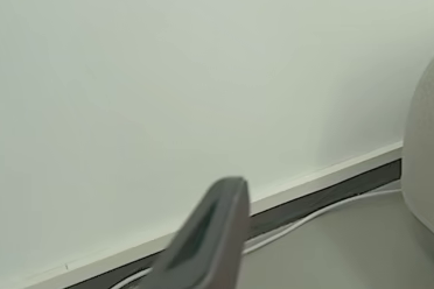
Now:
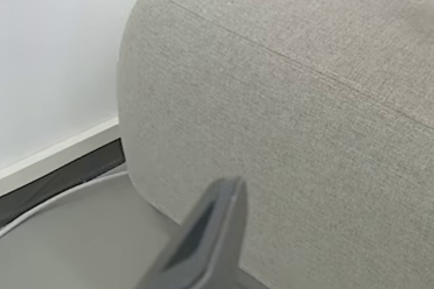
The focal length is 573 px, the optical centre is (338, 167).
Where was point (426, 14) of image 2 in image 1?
out of view
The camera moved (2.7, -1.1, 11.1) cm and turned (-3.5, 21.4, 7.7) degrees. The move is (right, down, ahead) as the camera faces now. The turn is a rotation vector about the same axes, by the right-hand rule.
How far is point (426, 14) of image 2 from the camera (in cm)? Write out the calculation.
Same point in image 1: out of view, so can't triangulate
Depth by eye ≈ 40.7 cm
